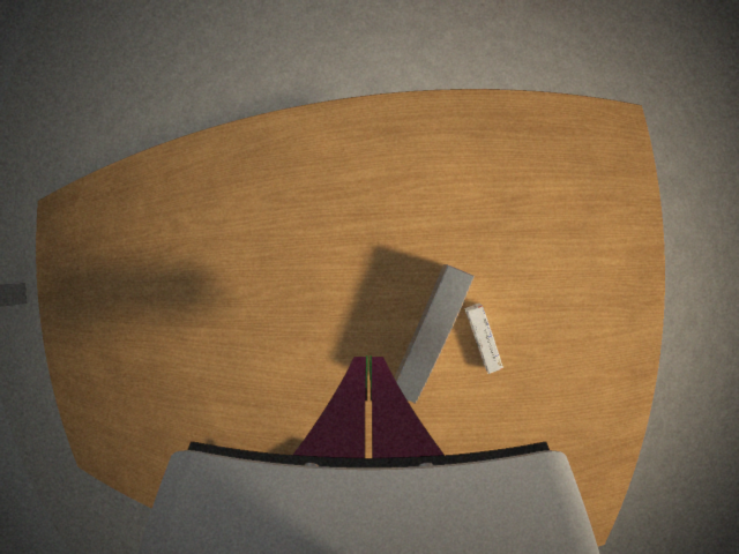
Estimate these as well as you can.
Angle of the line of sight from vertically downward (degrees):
10
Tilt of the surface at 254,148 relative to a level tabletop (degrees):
0
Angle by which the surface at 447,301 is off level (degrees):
0
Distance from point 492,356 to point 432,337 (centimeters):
6.0
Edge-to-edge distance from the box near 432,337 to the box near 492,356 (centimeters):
1.0
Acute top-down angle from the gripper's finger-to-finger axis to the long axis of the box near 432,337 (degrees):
68
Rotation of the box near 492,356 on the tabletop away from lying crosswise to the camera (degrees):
68
